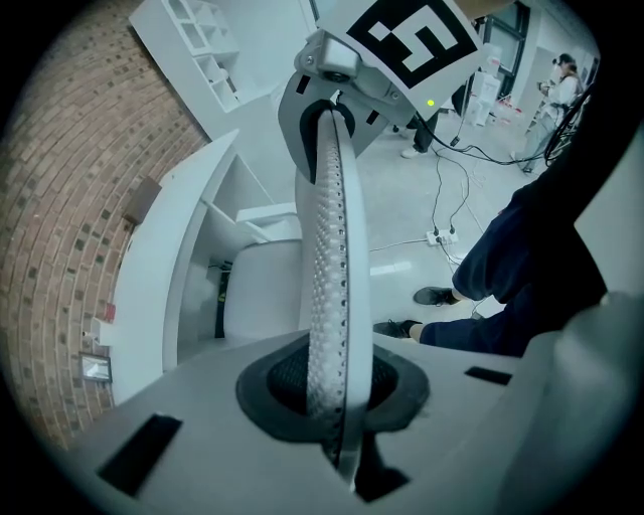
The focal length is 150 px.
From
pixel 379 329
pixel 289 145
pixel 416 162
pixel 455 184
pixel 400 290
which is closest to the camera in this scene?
pixel 289 145

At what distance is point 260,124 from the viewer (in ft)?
2.81

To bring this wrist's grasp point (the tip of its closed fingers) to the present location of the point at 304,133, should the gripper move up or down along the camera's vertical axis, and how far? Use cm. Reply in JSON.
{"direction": "up", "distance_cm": 16.6}

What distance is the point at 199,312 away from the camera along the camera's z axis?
0.70 metres

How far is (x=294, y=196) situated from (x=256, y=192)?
50.1 centimetres

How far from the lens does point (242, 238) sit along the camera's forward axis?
636mm

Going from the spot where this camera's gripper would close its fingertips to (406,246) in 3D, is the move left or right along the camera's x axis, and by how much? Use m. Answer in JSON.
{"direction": "right", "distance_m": 0.501}

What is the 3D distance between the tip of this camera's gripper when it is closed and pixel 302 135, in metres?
0.17

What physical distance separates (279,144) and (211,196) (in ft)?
3.07

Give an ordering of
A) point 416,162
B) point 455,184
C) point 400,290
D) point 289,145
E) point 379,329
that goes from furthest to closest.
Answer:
point 416,162 > point 455,184 > point 400,290 > point 379,329 > point 289,145

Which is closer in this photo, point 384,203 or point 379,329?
point 379,329

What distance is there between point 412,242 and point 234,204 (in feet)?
3.67

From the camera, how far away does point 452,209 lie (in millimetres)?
895

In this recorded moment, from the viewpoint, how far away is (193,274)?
2.267ft

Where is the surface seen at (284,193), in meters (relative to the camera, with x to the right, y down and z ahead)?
(-0.352, -0.539, 1.266)

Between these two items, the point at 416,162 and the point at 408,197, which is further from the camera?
the point at 416,162

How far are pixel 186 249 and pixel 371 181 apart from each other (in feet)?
4.04

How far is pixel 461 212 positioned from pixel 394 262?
684 mm

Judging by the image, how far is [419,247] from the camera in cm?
85.6

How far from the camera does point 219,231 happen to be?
566mm

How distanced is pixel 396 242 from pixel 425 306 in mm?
411

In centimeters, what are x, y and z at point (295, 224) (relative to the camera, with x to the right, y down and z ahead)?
(-21.1, -21.8, 109.1)

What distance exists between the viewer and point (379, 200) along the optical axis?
103.5 centimetres

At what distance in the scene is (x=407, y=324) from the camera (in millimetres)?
635

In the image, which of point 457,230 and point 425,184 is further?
point 425,184

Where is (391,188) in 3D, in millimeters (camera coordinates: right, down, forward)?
(520, -507, 1056)

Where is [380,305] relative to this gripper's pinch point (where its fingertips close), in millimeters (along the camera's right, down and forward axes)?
(304, 228, 674)
